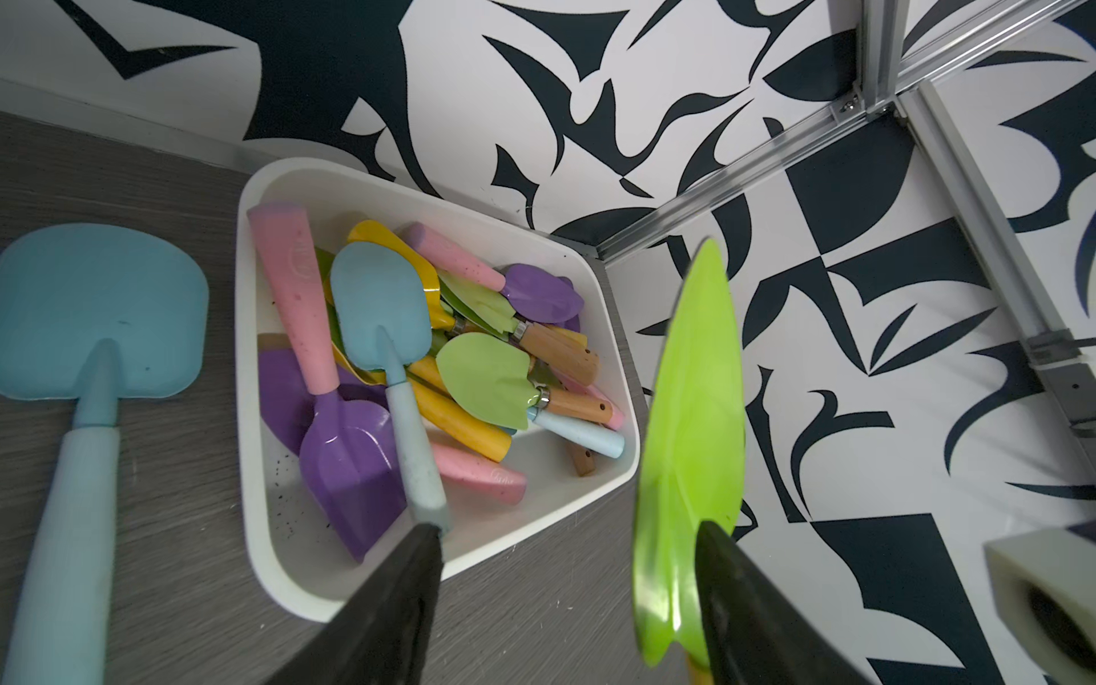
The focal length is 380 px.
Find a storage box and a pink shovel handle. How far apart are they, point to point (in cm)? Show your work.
Storage box: pixel (344, 196), depth ≈ 26.5 cm
Pink shovel handle: pixel (279, 229), depth ≈ 19.6 cm
Gap across the image ≈ 3.9 cm
Depth gap = 26.5 − 19.6 = 6.9 cm
Straight-line distance = √(gap across the image² + depth gap²) = √(3.9² + 6.9²) = 7.9 cm
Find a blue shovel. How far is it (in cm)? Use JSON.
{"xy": [104, 293], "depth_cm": 19.6}
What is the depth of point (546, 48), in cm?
31.7
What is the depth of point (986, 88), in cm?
44.6
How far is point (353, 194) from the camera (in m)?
0.27
